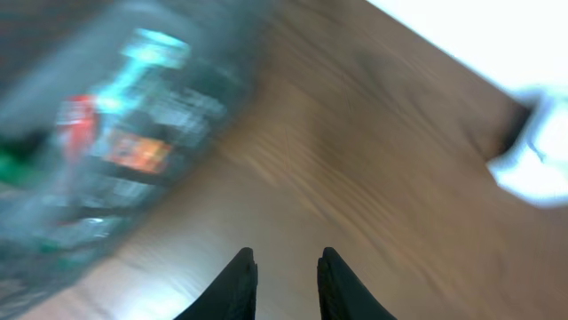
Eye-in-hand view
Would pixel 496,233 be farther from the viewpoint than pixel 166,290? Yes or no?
yes
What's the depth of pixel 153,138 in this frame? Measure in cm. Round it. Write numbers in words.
thirty-five centimetres
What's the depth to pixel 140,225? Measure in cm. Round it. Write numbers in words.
thirty-eight centimetres
